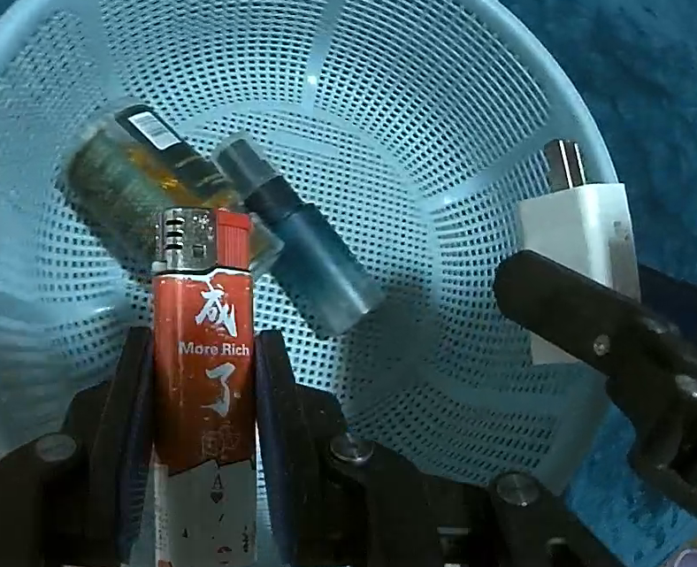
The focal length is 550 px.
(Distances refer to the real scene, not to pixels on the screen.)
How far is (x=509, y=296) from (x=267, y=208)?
0.282 feet

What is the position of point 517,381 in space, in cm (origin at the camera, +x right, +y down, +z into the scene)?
(6.4, 3.7, 19.5)

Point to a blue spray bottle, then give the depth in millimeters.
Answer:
(302, 228), 184 millimeters

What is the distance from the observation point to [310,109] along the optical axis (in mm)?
218

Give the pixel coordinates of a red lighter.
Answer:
(204,388)

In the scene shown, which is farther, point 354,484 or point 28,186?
point 28,186

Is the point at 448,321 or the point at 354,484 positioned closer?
the point at 354,484

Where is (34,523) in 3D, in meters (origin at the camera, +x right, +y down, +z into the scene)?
(-0.038, 0.033, 0.058)

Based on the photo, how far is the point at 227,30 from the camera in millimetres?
193

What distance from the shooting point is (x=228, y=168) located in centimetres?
18.4

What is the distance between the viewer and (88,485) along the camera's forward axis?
0.072 m

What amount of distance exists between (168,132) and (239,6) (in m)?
0.066

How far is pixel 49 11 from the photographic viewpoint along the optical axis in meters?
0.131

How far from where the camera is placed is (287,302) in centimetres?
19.5

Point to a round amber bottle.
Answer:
(118,175)

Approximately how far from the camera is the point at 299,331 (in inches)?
7.70

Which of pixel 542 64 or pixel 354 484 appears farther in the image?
pixel 542 64

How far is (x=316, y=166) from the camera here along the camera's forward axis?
0.214 m

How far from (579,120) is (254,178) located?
127 millimetres

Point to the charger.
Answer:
(578,228)

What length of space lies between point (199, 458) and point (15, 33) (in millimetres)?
127
